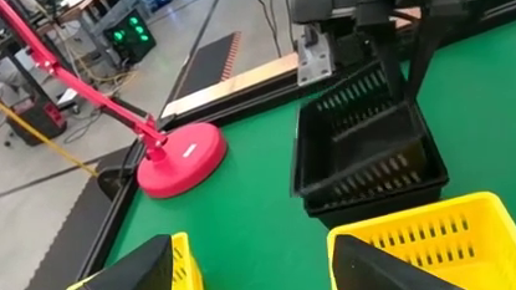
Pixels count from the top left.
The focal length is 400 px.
Q1. How far left or right should I steer the arm to line up with the yellow basket at (455, 238)? Reply in plain English.
A1. Close to 16.7 cm to the right.

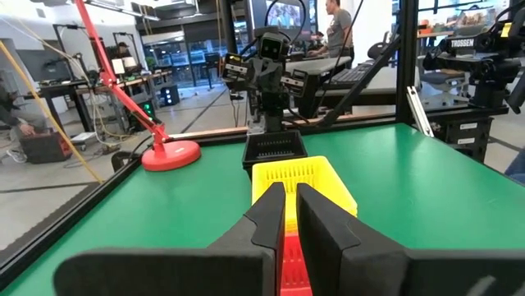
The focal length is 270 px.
Q2. How far left or right should I steer the arm to line up with the red basket at (294, 280)? Reply in plain English.
A2. Close to 1.9 cm to the right.

